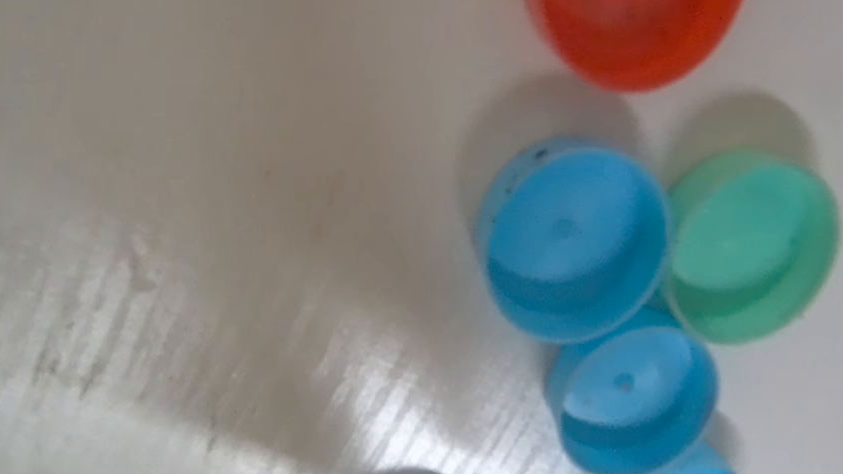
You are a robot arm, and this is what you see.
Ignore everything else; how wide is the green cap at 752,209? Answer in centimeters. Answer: around 2.5 cm
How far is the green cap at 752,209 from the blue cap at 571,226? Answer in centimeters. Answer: around 2.7 cm
